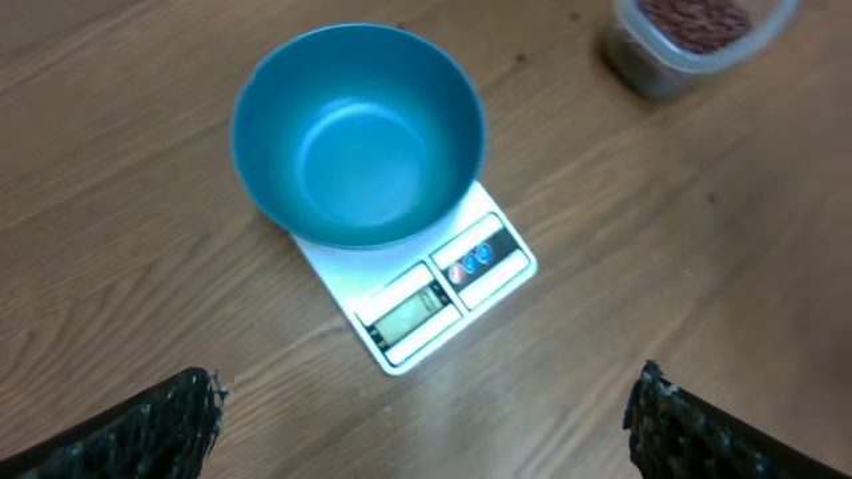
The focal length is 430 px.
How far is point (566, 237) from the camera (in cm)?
38.4
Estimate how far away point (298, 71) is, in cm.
31.6
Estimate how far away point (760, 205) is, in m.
0.41
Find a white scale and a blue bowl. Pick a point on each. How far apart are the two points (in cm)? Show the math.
White scale: pixel (416, 288), depth ≈ 34.1 cm
Blue bowl: pixel (360, 127), depth ≈ 35.4 cm
Gap across the image ≈ 13.8 cm
Depth gap = 35.4 - 34.1 = 1.3 cm
Total distance = √(gap across the image² + depth gap²) = √(13.8² + 1.3²) = 13.9 cm
